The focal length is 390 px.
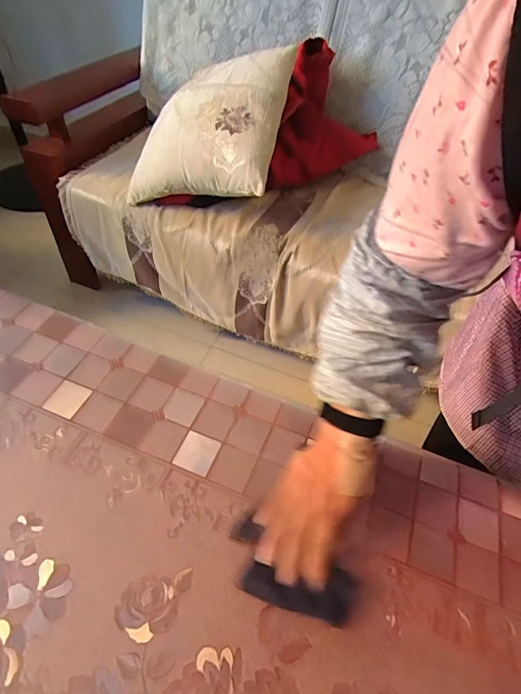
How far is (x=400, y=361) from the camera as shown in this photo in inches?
15.54

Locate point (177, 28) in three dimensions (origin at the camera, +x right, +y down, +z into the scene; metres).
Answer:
(-0.256, -0.975, 1.191)

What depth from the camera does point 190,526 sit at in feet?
1.478

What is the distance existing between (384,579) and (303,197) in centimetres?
96.3

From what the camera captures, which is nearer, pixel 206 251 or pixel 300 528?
pixel 300 528

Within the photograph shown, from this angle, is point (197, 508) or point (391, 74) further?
point (391, 74)

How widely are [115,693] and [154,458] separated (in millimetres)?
226

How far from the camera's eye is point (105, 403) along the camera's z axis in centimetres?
54.5

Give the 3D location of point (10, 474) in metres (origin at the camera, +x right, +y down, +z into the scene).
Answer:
(-0.303, 0.154, 0.472)

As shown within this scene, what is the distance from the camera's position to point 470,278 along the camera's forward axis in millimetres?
327

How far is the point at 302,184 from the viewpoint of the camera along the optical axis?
3.676 feet

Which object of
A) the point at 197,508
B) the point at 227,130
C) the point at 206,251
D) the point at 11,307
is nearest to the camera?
the point at 197,508

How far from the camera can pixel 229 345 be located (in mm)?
1222

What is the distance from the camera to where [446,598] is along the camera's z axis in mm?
420

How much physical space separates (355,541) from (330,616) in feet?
0.264

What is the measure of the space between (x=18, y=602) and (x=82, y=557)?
6.6 cm

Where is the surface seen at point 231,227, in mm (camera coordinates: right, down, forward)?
(-72, -301, 980)

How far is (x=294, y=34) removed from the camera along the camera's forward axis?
1069mm

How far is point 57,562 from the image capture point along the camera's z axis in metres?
0.416

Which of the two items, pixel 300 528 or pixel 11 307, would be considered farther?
pixel 11 307

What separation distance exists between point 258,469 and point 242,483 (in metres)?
0.028

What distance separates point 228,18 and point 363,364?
47.67 inches

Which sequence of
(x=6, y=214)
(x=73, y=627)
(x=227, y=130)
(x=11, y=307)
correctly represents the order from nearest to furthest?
(x=73, y=627) → (x=11, y=307) → (x=227, y=130) → (x=6, y=214)
